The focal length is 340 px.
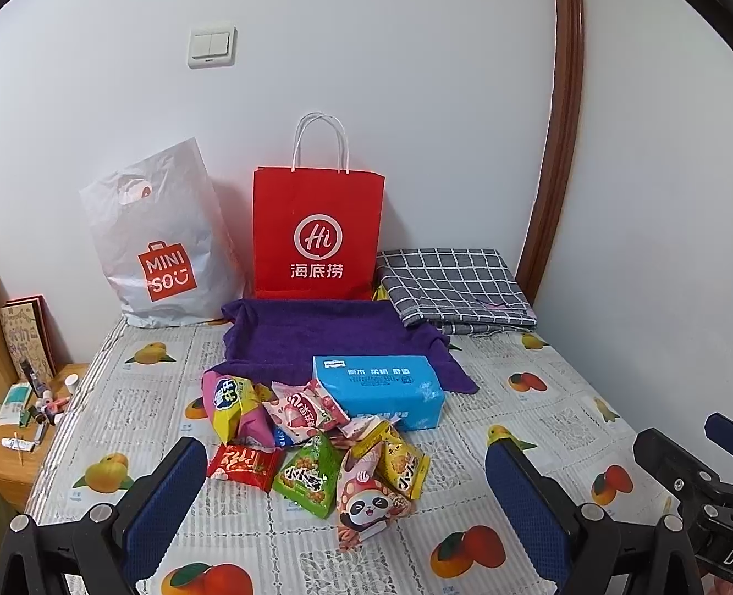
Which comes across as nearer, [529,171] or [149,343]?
[149,343]

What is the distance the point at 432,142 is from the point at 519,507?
726mm

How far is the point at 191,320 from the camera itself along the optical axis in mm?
564

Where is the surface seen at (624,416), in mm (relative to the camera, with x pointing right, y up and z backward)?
(589, -237, -559)

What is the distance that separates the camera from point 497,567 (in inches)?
9.10

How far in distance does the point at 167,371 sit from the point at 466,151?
2.425 feet

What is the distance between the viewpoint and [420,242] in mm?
782

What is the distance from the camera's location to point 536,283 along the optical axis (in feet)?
2.830

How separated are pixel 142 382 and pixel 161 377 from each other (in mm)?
32

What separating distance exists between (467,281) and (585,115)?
55.5cm

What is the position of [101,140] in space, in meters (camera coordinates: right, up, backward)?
(-0.518, 0.345, -0.470)

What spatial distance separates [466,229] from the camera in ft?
2.614

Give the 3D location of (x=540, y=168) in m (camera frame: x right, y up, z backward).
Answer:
(0.458, 0.353, -0.764)

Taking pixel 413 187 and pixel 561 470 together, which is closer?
pixel 561 470

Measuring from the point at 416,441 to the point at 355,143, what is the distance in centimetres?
55.6

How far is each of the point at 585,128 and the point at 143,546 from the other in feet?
3.192

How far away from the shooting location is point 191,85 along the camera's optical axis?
0.486m

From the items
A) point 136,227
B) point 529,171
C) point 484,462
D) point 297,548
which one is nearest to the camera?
point 297,548

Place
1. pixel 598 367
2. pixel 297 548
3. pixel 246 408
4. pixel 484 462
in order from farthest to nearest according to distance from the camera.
pixel 598 367 → pixel 484 462 → pixel 246 408 → pixel 297 548

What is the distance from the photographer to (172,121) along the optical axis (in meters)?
0.508

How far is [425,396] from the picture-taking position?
387mm

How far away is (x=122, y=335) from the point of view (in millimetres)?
500

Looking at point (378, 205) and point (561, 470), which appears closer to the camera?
point (561, 470)
